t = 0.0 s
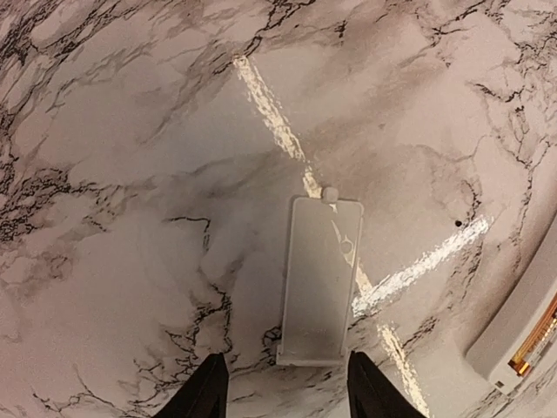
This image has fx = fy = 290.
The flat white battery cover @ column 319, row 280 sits 4 inches from the camera.
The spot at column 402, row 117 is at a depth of 4 inches.
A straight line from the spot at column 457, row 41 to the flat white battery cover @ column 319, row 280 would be 4 inches long.
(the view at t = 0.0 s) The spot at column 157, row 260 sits 4 inches from the camera.
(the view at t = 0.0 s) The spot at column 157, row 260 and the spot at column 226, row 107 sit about 2 inches from each other.
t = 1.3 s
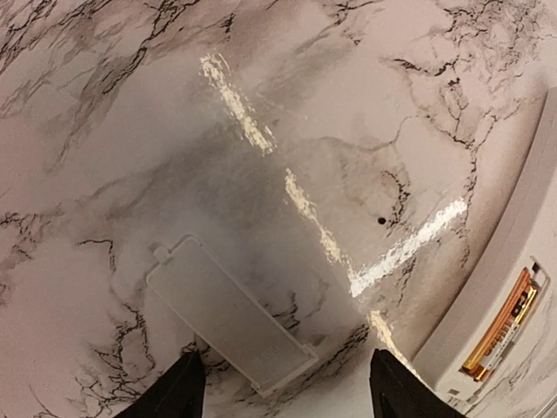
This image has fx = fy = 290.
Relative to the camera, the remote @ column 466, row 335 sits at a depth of 3 inches.
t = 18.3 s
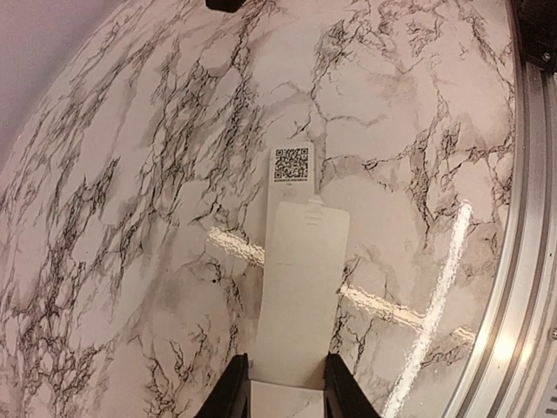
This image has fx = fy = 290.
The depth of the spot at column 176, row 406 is 8 inches.
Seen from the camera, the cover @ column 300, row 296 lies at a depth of 4 inches.
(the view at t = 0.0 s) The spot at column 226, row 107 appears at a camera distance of 4 inches.
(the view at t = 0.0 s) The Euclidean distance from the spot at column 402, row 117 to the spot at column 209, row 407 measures 4 inches.
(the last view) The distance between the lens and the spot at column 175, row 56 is 13 inches.
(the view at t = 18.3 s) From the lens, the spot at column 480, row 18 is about 11 inches away.
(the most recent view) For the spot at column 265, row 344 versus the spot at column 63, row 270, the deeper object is the spot at column 63, row 270.
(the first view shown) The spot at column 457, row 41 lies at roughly 4 inches from the camera.
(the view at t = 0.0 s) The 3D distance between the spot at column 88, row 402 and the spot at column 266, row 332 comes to 4 inches.
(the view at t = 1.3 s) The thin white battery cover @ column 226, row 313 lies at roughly 4 inches from the camera.
